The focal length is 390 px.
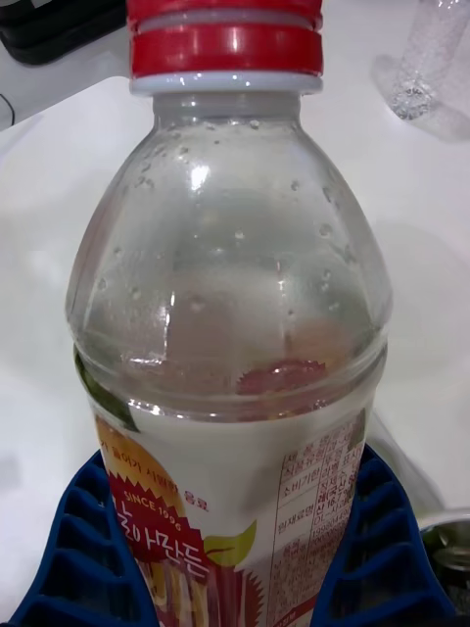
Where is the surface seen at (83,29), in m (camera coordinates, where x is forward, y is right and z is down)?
(1.877, -0.727, -1.417)

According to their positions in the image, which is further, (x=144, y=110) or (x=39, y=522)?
(x=144, y=110)

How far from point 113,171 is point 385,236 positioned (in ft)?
1.441

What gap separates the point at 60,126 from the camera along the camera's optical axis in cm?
67.7

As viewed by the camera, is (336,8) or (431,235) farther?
(336,8)

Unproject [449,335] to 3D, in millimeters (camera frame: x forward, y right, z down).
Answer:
(482, 276, 24)

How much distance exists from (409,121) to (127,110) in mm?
475

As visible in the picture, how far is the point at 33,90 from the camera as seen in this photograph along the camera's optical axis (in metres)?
1.822

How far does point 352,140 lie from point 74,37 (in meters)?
1.942

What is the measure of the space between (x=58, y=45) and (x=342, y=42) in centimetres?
178.4

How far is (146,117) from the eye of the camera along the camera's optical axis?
2.176ft

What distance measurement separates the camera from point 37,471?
0.473 m

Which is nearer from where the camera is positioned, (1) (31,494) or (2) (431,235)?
(1) (31,494)

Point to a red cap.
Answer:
(225,44)

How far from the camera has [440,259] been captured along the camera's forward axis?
1.703 feet

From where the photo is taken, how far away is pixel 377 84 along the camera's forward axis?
0.639 m

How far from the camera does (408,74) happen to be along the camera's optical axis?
1.857 ft

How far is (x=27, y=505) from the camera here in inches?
18.08
